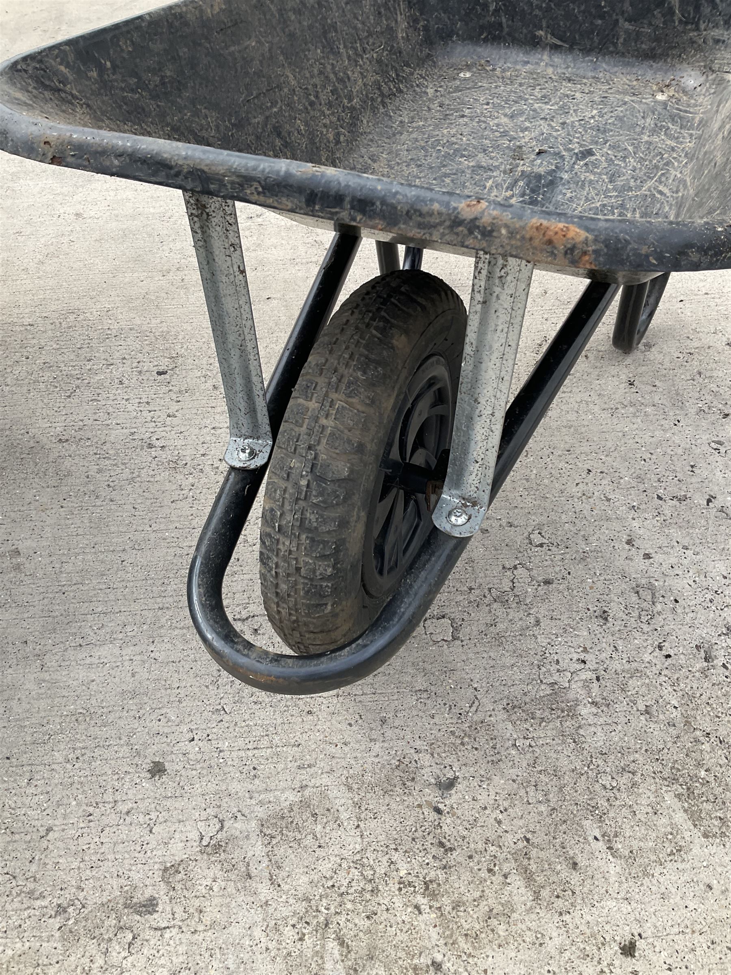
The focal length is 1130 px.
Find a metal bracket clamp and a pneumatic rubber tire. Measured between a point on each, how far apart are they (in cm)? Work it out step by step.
Metal bracket clamp: pixel (483, 390), depth ≈ 91.9 cm
Pneumatic rubber tire: pixel (350, 451), depth ≈ 98.1 cm
Offset in the image plane ≈ 11.8 cm
Depth offset = 98.1 - 91.9 = 6.2 cm
Total distance = sqrt(offset in the image plane^2 + depth offset^2) = sqrt(11.8^2 + 6.2^2) = 13.3 cm
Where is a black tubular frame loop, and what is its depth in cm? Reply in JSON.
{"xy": [434, 546], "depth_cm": 99.3}
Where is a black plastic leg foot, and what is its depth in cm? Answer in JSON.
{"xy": [636, 312], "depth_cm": 157.2}
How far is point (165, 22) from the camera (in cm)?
106.4
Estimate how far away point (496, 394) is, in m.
0.924
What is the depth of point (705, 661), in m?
1.243
